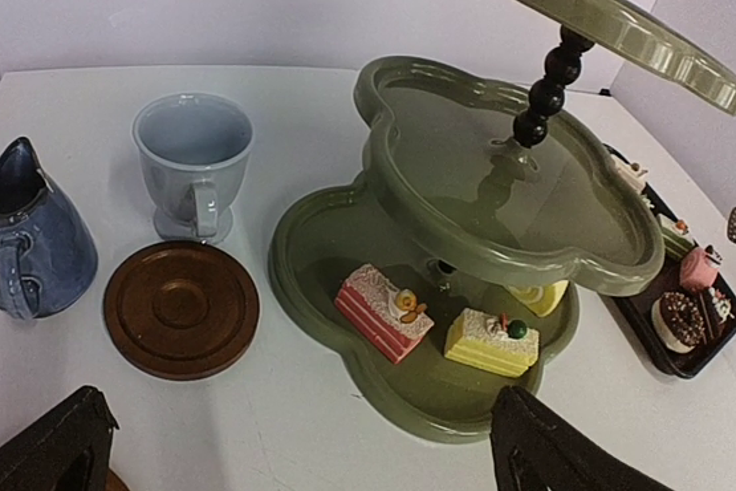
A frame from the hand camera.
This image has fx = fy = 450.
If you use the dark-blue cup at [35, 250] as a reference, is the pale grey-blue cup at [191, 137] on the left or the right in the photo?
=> right
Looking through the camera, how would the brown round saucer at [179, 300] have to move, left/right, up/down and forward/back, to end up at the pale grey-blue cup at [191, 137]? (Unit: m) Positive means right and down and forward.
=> +0.001, -0.118, +0.036
